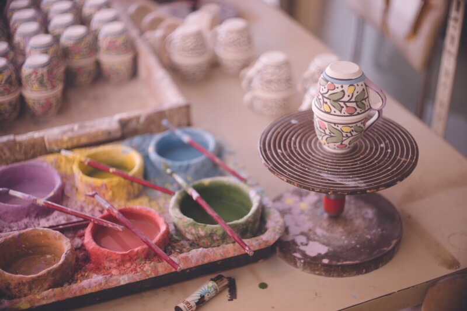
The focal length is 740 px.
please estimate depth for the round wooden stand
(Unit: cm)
84.5

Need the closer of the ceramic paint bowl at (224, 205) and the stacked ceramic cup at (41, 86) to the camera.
ceramic paint bowl

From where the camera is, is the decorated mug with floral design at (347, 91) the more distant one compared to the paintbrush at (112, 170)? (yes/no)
No.

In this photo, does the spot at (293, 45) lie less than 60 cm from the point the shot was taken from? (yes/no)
No.

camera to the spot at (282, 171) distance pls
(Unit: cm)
85.6

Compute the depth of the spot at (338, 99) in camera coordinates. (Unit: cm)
84.7

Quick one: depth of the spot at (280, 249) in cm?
93.0

